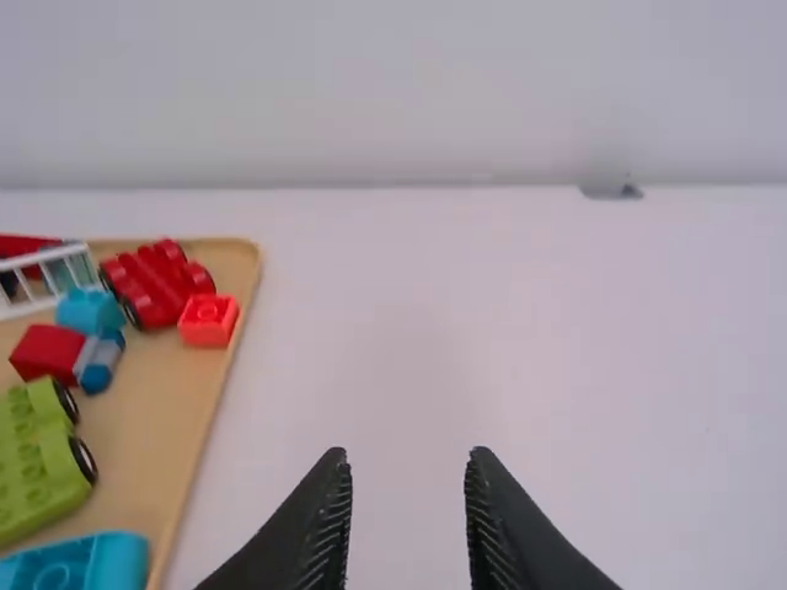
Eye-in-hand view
[request] Is the small red block near [205, 325] right of the gripper or left of it? Reply in plain English.
[reply] Left.
[request] Along the approach axis, how far is the small red block near [205, 325] ahead of the jaws? (Unit: mm) Reply in plain English.
[reply] Looks like 211 mm.
